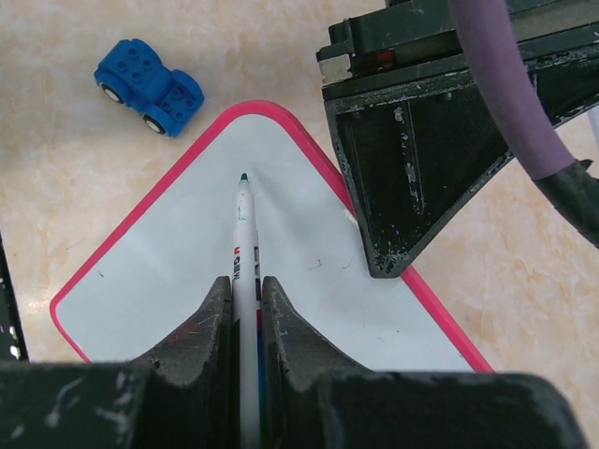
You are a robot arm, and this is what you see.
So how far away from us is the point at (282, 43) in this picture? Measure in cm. approx. 44.4cm
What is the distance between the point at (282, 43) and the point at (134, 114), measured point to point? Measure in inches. approx. 7.1in
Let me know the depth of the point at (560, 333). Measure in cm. approx. 50.9cm
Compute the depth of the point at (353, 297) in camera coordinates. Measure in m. approx. 0.205m
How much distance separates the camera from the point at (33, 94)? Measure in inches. approx. 14.0in
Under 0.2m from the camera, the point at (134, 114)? no
